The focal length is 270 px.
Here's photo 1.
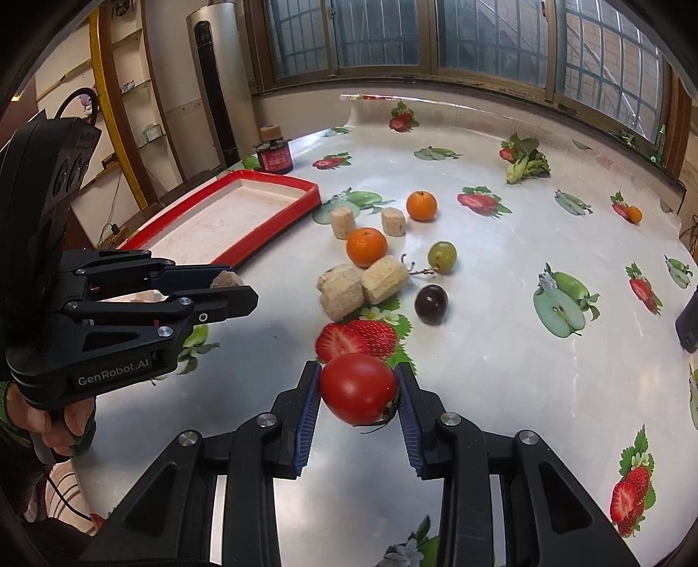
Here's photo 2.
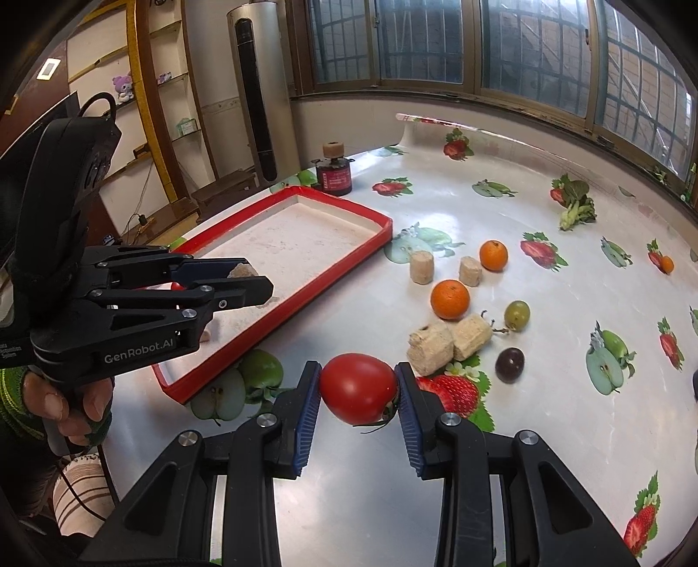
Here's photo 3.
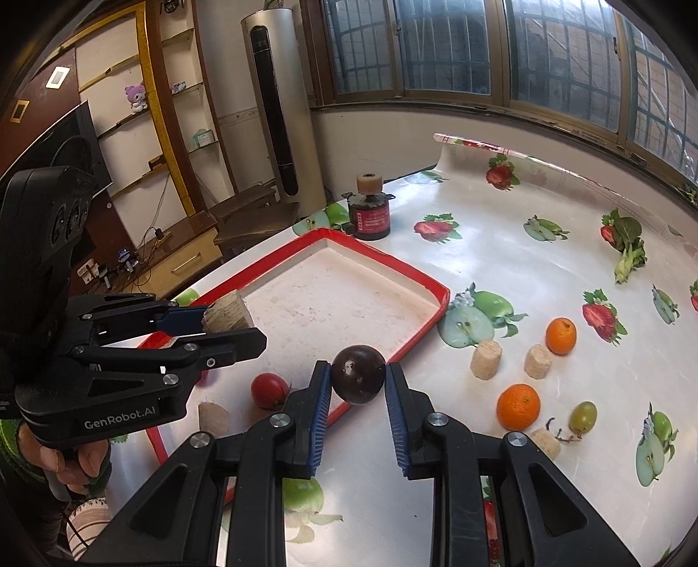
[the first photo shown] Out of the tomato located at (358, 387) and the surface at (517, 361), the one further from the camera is the surface at (517, 361).
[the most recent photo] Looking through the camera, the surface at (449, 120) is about 1.094 m away.
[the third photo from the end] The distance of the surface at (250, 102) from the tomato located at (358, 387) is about 2.179 m.
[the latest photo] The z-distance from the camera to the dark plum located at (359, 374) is 0.110 m.
